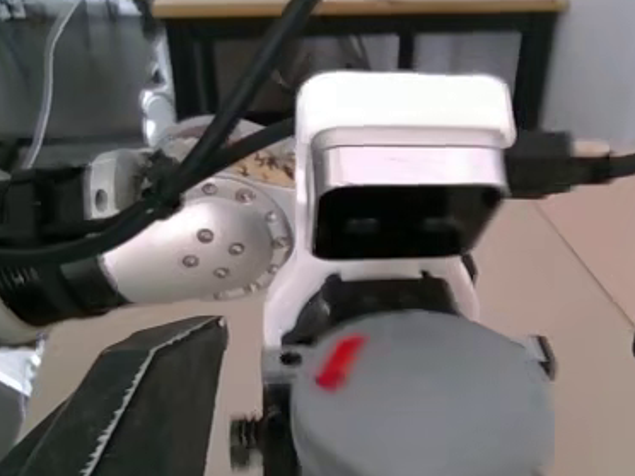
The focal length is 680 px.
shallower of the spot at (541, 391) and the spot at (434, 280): spot at (541, 391)
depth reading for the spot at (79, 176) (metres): 0.26
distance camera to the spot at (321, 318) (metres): 0.19
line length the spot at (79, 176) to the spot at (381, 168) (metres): 0.16
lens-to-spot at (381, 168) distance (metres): 0.14
